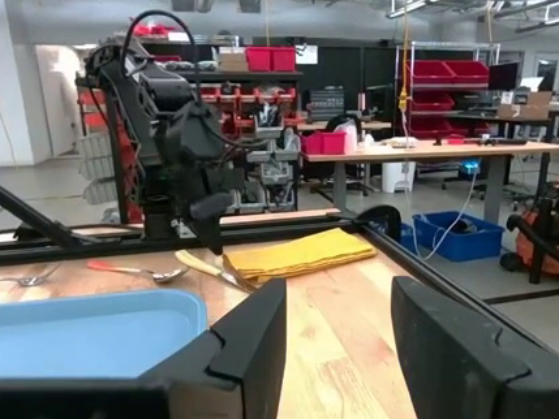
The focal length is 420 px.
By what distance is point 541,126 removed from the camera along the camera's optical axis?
11.296 feet

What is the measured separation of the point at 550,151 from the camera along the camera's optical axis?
8.570 ft

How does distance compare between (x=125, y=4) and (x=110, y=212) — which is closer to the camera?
(x=110, y=212)

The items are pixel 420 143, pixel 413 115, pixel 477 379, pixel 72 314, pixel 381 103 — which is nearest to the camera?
pixel 477 379

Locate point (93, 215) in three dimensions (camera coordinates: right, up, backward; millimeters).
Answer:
(-1393, -45, -3217)

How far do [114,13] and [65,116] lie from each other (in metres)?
1.563

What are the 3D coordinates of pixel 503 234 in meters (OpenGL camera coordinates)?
(1.545, -0.175, -2.829)

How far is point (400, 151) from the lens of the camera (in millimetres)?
2344

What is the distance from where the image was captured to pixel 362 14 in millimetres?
4986

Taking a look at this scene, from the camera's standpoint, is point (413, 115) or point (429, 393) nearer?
point (429, 393)

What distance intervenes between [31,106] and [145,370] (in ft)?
18.275

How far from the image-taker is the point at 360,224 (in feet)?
2.591

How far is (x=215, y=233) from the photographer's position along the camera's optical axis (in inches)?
25.59

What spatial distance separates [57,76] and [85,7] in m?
1.036

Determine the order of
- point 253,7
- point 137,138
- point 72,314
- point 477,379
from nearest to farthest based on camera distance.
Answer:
1. point 477,379
2. point 72,314
3. point 137,138
4. point 253,7

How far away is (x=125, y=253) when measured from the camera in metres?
0.710

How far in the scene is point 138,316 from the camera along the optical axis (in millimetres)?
509

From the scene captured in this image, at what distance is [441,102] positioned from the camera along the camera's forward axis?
12.031 feet

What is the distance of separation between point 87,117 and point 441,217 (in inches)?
93.02

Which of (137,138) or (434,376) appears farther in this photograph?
(137,138)

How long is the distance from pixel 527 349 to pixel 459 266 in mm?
2744

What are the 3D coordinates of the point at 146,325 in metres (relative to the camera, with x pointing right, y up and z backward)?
(-0.152, -0.134, -0.489)

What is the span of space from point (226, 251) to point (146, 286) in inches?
6.35
